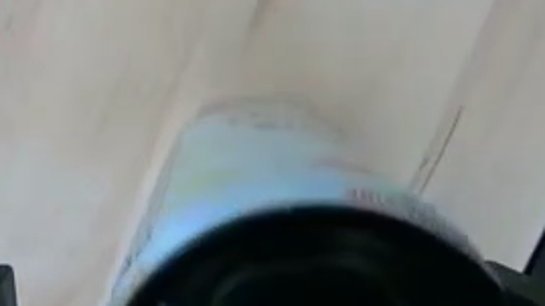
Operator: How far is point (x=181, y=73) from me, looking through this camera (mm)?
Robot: 227
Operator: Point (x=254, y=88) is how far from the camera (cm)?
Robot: 23.0
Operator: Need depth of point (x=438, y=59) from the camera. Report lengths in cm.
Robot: 23.3
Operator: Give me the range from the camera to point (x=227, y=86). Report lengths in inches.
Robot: 9.0
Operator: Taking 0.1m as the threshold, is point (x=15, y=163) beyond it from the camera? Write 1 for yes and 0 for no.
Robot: 1
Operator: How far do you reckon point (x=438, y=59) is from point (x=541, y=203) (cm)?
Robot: 6.3
